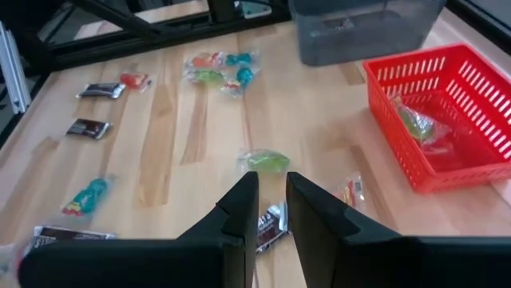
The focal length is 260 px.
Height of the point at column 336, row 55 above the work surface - 1.5 centimetres
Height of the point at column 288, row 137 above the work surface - 0.0 centimetres
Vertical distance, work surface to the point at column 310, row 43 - 3.8 centimetres
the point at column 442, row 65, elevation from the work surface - 3.7 centimetres
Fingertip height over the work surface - 14.4 centimetres
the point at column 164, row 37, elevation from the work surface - 1.7 centimetres
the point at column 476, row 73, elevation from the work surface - 4.4 centimetres
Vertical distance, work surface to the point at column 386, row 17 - 5.7 centimetres
